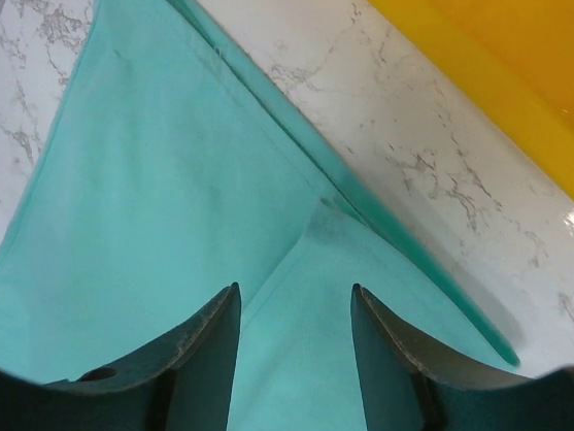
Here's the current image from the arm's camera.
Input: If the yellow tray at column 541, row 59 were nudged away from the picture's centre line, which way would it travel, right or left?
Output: Right
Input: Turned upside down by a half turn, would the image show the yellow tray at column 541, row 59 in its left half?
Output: Yes
